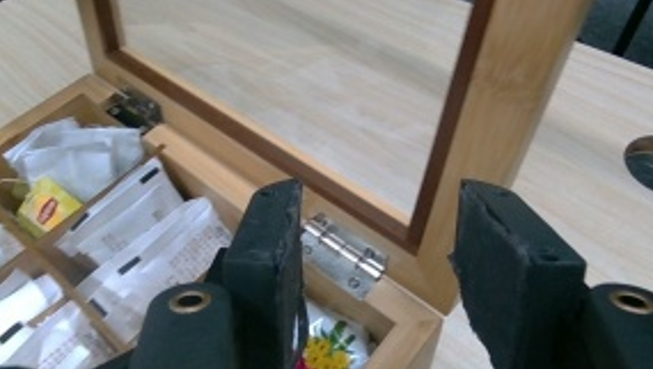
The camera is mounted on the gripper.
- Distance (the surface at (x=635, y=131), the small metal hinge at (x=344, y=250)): 238 millimetres
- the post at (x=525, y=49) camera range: 121 millimetres
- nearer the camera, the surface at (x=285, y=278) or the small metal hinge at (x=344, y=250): the surface at (x=285, y=278)
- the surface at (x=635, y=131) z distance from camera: 318 millimetres
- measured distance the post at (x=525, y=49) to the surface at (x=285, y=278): 86 millimetres
